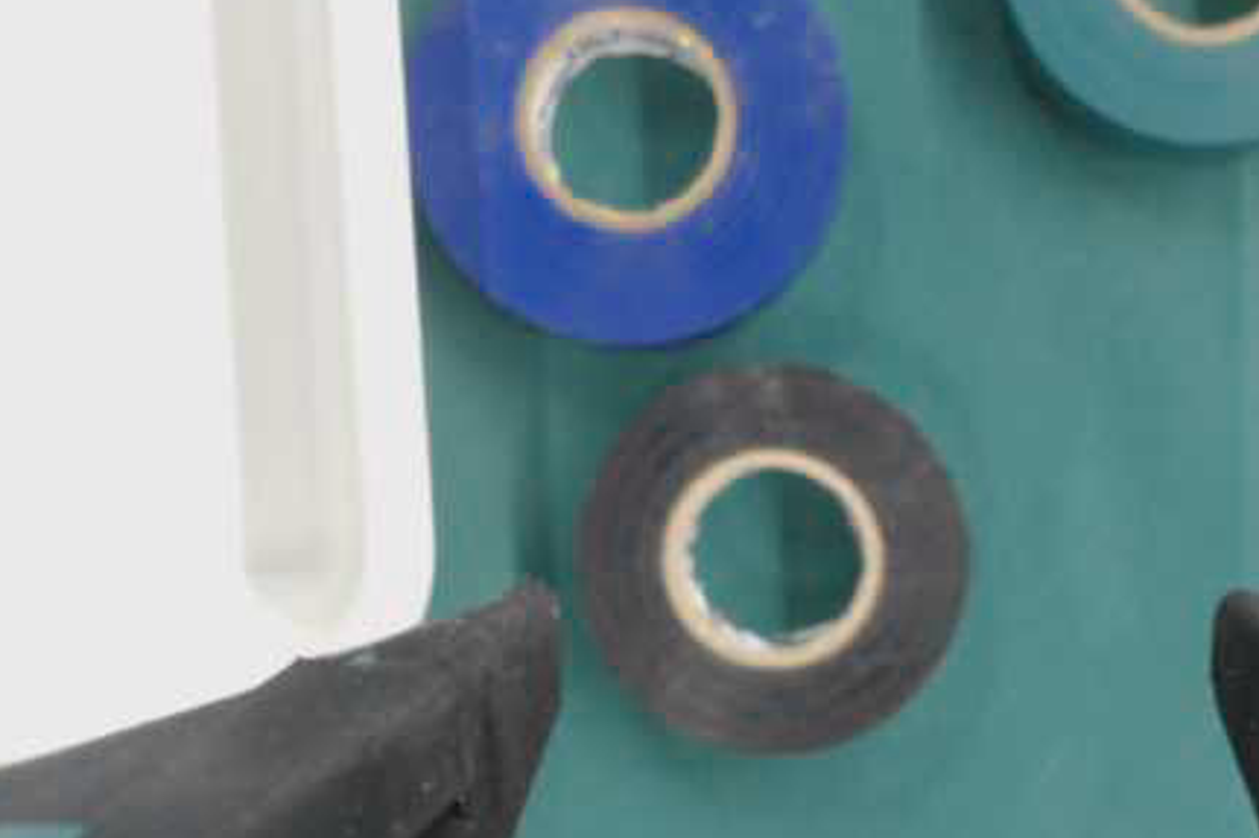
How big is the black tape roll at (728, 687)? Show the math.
Actual span ≈ 6.5 cm
Edges: (579, 560), (965, 560)
Span in pixels = 965 - 579 = 386 px
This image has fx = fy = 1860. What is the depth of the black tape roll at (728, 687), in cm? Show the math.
Depth = focal length · actual span / span in pixels = 1860 · 6.5 / 386 = 31.3 cm
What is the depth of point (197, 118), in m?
0.33
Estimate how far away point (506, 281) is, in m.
0.31
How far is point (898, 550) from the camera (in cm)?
31.4
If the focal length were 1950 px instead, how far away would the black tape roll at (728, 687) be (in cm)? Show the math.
Depth = focal length · actual span / span in pixels = 1950 · 6.5 / 386 = 32.8 cm
